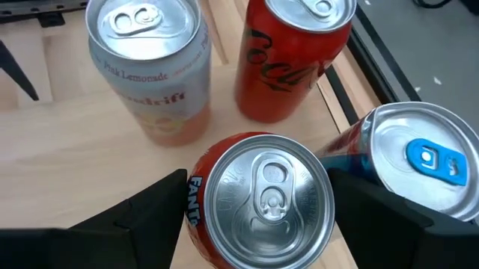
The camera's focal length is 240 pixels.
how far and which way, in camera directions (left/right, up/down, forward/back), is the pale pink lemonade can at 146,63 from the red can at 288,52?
left by 7.2 cm, down by 1.3 cm and back by 2.4 cm
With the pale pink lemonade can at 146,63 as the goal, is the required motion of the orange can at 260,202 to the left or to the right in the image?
left
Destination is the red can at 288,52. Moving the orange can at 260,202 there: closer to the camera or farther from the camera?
farther
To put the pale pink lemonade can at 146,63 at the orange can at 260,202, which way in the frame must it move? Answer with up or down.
down
